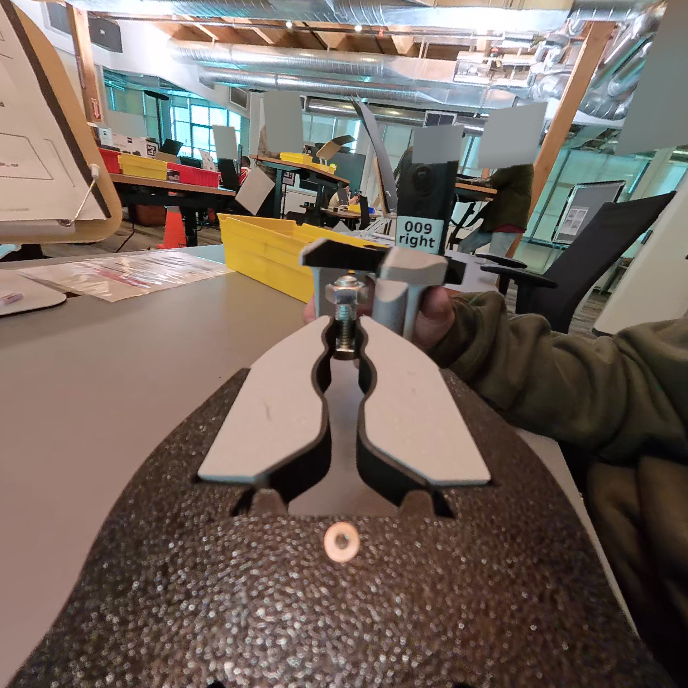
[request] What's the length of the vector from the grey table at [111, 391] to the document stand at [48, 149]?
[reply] ~10.3 inches
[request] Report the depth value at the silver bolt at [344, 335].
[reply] ~5.2 inches
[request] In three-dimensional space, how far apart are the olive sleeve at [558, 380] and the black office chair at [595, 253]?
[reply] ~43.1 inches
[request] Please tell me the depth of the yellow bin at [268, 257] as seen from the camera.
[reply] ~20.6 inches
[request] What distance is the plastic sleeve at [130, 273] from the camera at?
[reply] ~18.8 inches
